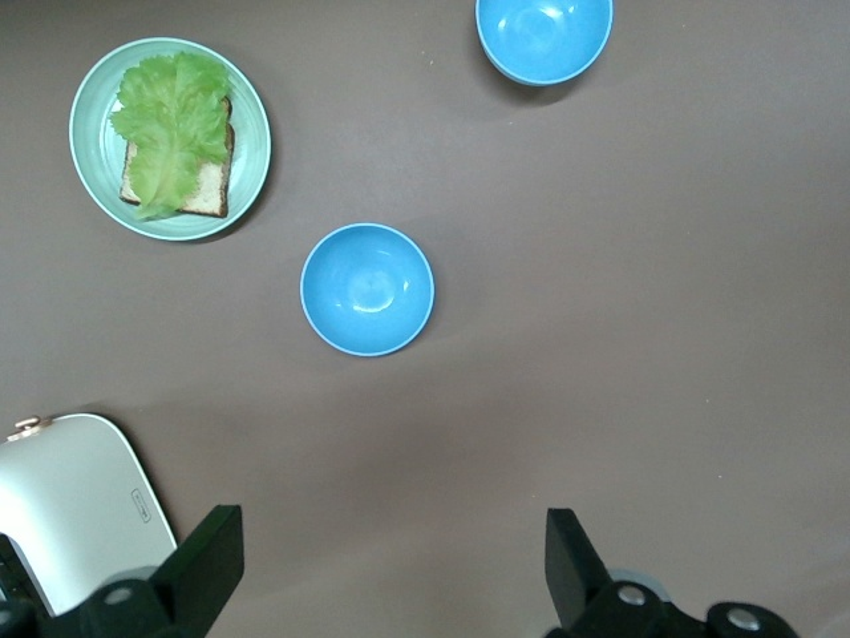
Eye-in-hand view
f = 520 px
Relative to the camera, the green plate seen at (98,146) sits at a depth of 525 mm.
The blue bowl seen at (367,279) has a depth from the camera of 558 mm.
In reality, the blue bowl seen at (367,279) is 136 mm wide.
The real-world width of the green plate seen at (98,146) is close to 198 mm.
